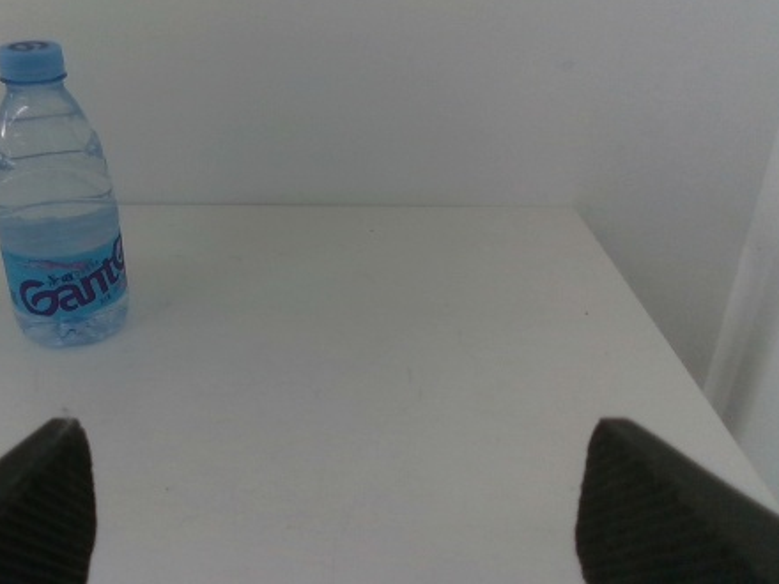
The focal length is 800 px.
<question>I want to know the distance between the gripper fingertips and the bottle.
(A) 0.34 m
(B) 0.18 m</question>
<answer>(A)</answer>
